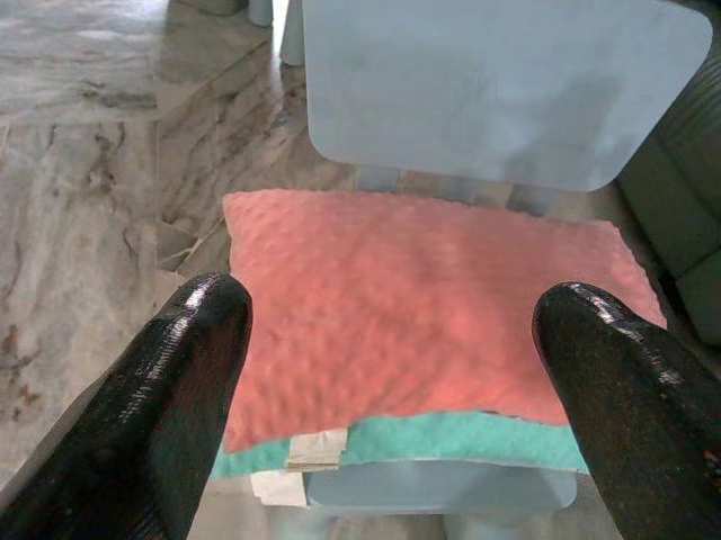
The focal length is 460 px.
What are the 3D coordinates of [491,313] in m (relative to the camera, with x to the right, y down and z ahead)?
(0.108, 0.036, 0.392)

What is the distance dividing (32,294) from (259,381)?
72.3 cm

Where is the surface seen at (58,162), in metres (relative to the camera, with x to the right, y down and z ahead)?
(-0.697, -0.246, 1.037)

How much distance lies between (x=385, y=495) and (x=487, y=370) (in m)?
0.186

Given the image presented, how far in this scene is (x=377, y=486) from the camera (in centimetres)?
46.7

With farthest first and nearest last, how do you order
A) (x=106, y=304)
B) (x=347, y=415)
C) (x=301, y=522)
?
(x=106, y=304) → (x=301, y=522) → (x=347, y=415)

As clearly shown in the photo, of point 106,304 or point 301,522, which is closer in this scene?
point 301,522

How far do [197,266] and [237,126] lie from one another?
0.462 m

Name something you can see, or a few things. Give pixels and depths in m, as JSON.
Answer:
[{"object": "pillow", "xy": [418, 304], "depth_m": 0.388}]

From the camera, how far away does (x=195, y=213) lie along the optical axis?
40.22 inches

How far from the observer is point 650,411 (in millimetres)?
67

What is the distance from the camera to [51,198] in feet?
3.205

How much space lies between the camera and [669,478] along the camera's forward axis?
0.063m

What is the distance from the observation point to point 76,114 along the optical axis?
1137mm

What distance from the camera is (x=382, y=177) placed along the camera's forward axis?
505 millimetres

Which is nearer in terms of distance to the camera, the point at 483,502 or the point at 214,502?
the point at 483,502

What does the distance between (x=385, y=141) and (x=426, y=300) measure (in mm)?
180

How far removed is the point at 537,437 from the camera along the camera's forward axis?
45.7 cm
